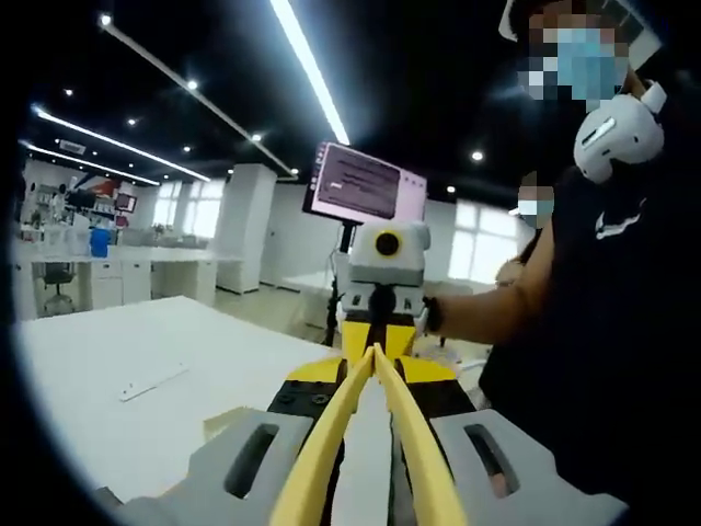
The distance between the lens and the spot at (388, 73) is 71.9 in.
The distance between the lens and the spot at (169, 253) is 89.7 in.
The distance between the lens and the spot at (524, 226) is 179.7 in.
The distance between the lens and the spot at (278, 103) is 96.0 in.
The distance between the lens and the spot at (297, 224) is 187.9 in.
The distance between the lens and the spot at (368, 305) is 8.7 in.
